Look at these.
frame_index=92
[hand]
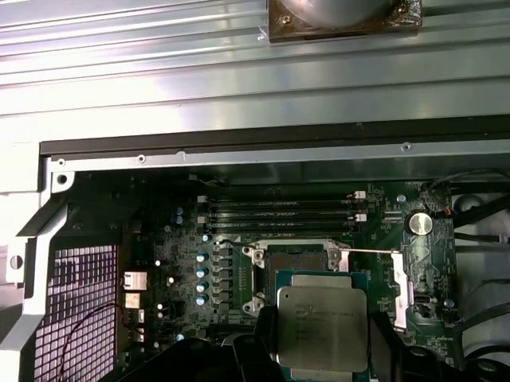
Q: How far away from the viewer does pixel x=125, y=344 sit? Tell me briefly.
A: 29.9 centimetres from the camera.
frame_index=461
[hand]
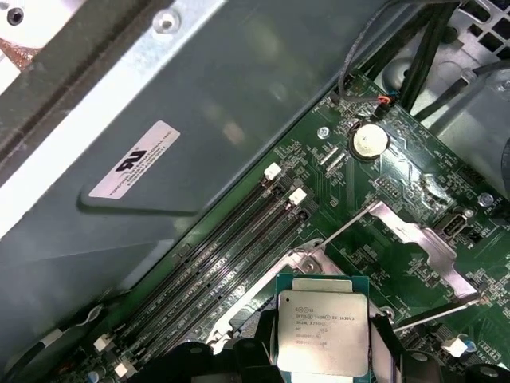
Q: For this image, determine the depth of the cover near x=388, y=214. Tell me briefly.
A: Maybe 14.0 centimetres.
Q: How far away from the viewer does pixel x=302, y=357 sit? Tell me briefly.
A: Estimated at 14.3 centimetres.
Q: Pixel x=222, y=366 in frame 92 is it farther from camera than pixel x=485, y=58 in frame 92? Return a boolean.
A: false
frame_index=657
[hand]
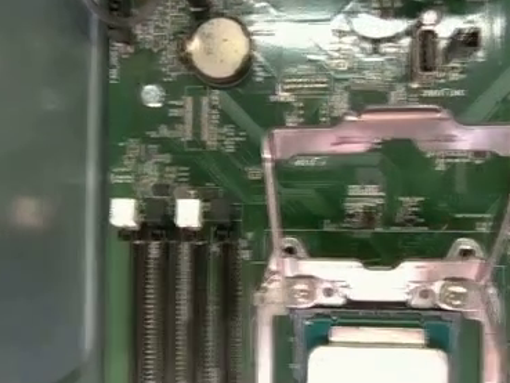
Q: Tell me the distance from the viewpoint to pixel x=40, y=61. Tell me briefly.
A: Around 15.2 centimetres.
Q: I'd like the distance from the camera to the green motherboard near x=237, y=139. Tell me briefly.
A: Maybe 18.2 centimetres.
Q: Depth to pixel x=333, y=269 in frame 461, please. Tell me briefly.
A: Around 17.6 centimetres.
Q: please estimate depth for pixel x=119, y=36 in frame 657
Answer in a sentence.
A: I'd say 18.9 centimetres.
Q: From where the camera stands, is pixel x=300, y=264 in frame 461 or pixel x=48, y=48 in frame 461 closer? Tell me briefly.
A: Pixel x=48, y=48 in frame 461.
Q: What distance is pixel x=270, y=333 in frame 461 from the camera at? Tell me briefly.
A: 12.9 centimetres from the camera.
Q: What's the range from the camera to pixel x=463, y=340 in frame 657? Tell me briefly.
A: Around 16.5 centimetres.
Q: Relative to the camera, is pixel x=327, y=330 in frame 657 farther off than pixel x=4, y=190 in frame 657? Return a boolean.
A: true
